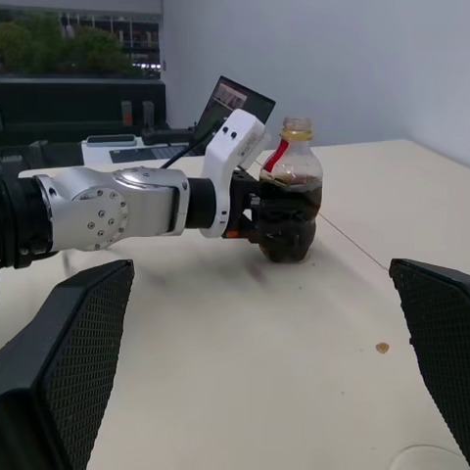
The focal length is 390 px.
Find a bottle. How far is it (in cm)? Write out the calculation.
Pixel: (292, 175)
Opposite edges: (288, 261), (293, 118)
Apparent size = √((293 − 288)² + (261 − 118)²) = 143 px
Real size ≈ 14.7 cm
Depth = focal length × real size ÷ apparent size = 390 × 14.7 ÷ 143 = 40.1 cm
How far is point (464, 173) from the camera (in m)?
0.696
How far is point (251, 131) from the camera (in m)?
0.343
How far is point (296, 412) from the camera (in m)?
0.271
